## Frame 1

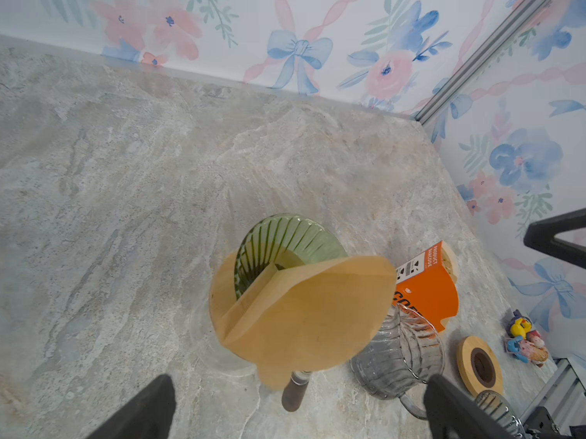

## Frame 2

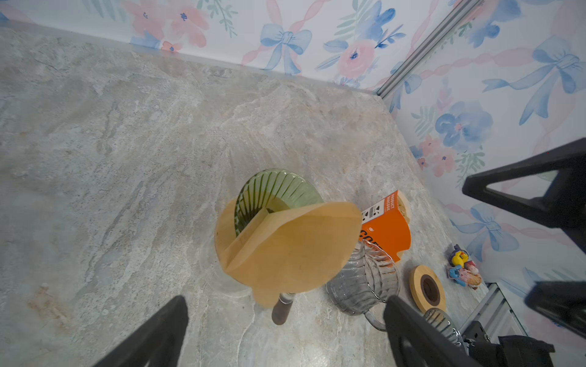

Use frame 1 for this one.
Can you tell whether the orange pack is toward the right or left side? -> right
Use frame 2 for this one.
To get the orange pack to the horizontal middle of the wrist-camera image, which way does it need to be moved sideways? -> left
